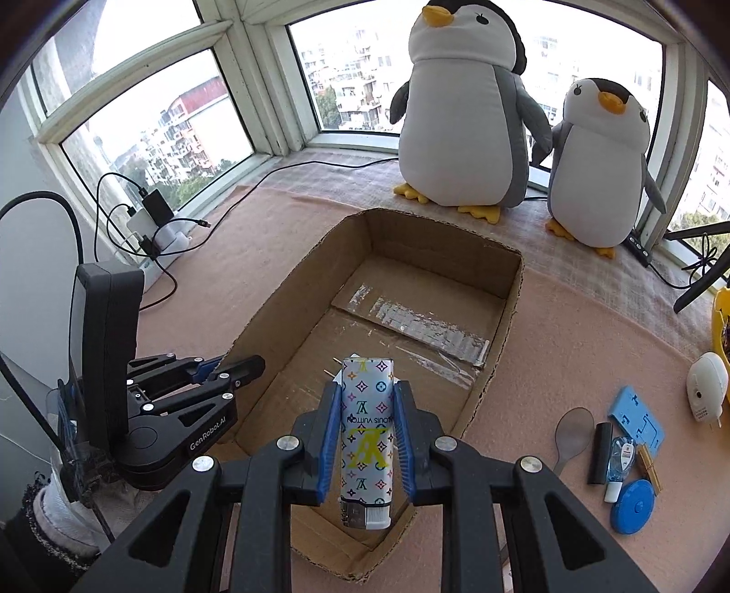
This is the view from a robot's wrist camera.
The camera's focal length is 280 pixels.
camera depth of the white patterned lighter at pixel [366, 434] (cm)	10.6
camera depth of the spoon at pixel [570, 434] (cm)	16.4
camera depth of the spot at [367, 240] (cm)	28.9
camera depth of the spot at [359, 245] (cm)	28.7
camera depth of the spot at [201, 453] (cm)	11.8
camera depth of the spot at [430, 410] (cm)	20.6
